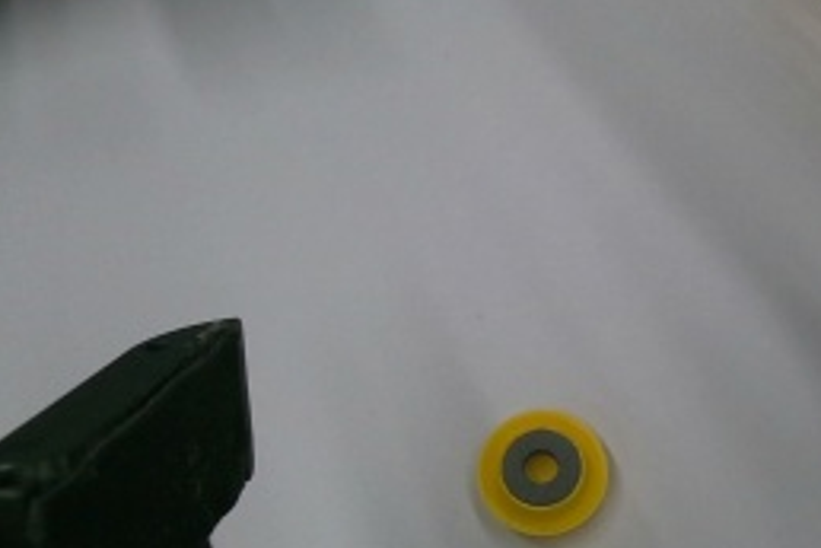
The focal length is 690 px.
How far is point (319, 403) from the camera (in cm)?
17.8
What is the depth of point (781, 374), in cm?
17.4
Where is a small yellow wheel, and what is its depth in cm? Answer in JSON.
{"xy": [545, 457], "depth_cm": 16.3}
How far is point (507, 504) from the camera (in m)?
0.16
